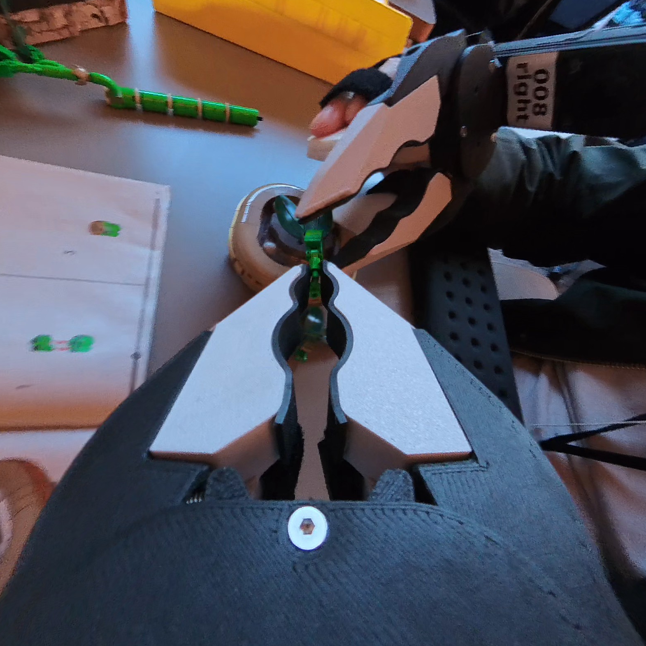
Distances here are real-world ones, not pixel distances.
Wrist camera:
Q1. How far is pixel (485, 66) from pixel (207, 391)?
A1. 221 millimeters

Q2. How far is pixel (446, 261) from pixel (392, 141)?
A2. 209 millimeters

Q3. How far is pixel (443, 603) from pixel (198, 567)?
A3. 33 millimeters

Q4. I need to know which of pixel (198, 567) and pixel (485, 66) is farther from the camera.
A4. Pixel (485, 66)

Q5. Who's farther from the camera here, pixel (446, 261) or pixel (440, 143)?
A5. Pixel (446, 261)

Q6. i need the depth for pixel (443, 603)
A6. 46 millimeters

Q7. Estimate the camera's range to pixel (207, 391).
A7. 78 millimeters

